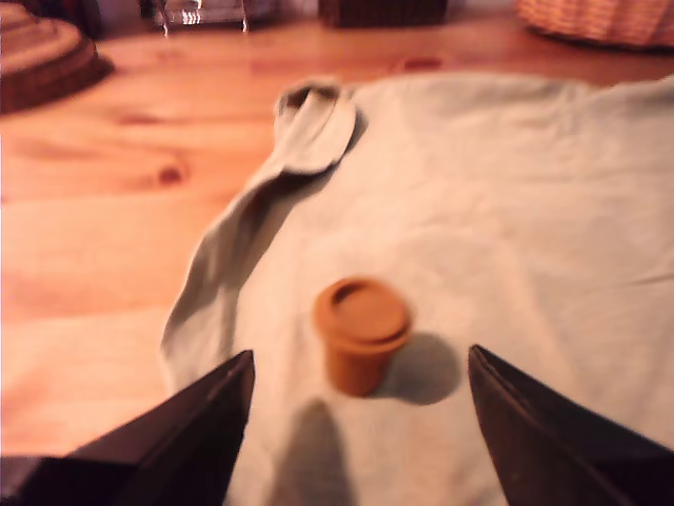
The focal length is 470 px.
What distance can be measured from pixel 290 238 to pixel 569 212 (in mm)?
135

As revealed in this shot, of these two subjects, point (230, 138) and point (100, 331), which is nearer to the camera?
point (100, 331)

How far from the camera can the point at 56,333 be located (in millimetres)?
177

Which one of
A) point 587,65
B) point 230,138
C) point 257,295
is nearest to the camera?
point 257,295

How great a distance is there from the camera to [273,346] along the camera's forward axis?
167mm

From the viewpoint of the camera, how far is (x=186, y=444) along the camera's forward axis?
0.288 ft

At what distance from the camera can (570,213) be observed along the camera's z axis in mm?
229

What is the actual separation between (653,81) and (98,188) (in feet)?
1.34

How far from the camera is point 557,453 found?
0.268ft

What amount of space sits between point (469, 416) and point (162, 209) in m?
0.18

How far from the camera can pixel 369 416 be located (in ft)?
0.48

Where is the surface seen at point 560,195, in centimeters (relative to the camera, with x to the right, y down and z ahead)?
(11.2, -3.1, 24.3)

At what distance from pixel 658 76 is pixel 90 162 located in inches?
16.76

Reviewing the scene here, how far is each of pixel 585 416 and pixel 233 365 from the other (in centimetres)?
7.7

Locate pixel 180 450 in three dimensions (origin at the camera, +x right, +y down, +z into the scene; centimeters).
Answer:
(-2.9, 3.5, 8.6)

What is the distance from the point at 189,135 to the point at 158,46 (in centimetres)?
21.5

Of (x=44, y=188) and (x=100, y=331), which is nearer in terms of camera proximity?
(x=100, y=331)

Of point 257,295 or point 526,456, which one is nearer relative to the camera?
point 526,456

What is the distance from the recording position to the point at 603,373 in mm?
155

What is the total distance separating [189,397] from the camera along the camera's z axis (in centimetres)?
9.9

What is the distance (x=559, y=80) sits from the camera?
34.3 cm

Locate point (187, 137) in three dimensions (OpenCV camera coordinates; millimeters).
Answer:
(-98, -78, 308)

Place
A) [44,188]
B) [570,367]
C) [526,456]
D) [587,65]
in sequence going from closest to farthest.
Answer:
[526,456] < [570,367] < [44,188] < [587,65]
